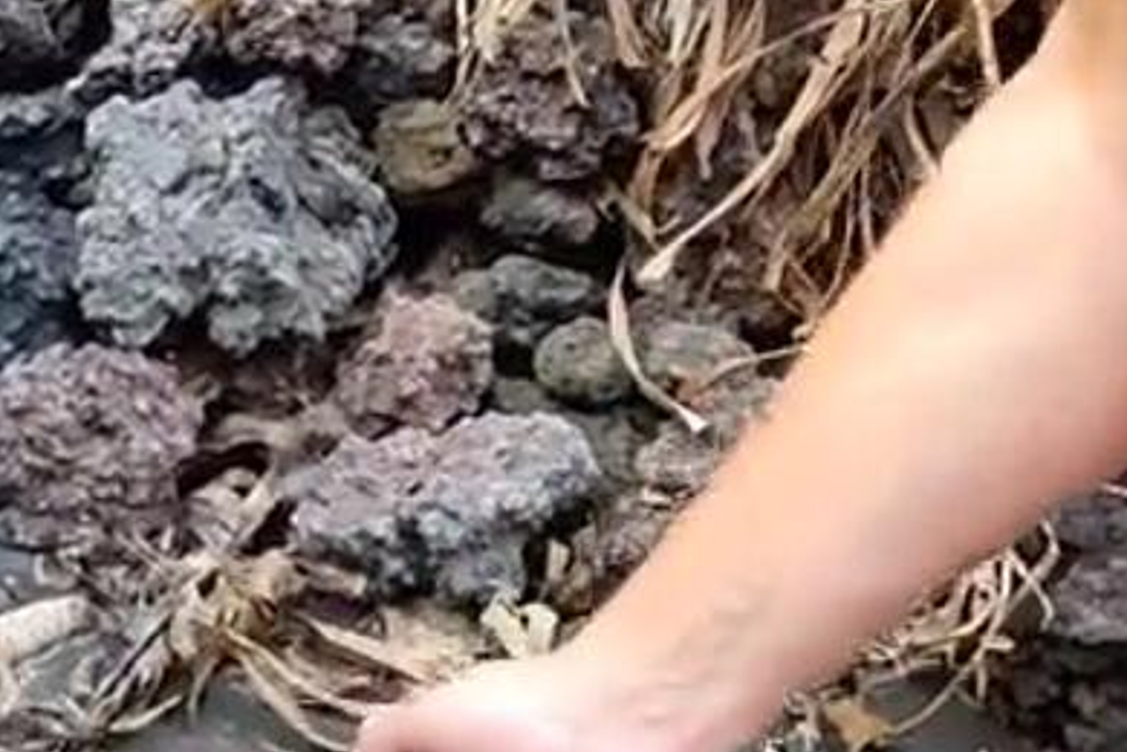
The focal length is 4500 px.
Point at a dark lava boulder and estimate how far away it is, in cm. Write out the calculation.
Pixel: (226, 215)
Edge pixels: (82, 221), (391, 212)
Size in the image = sqrt((391 - 82)^2 + (221 - 212)^2) = 309 px
Actual size: about 15.9 cm
Distance = focal length * actual size / size in the image = 4500 * 15.9 / 309 = 231.6 cm
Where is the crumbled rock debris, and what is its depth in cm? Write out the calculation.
Pixel: (446, 504)
Edge pixels: (296, 533), (596, 472)
Size in the image = sqrt((596 - 296)^2 + (533 - 472)^2) = 306 px
Actual size: about 15.0 cm
Distance = focal length * actual size / size in the image = 4500 * 15.0 / 306 = 220.6 cm
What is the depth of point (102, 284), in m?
2.298
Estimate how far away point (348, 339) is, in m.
2.326
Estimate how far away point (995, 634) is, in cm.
219.1
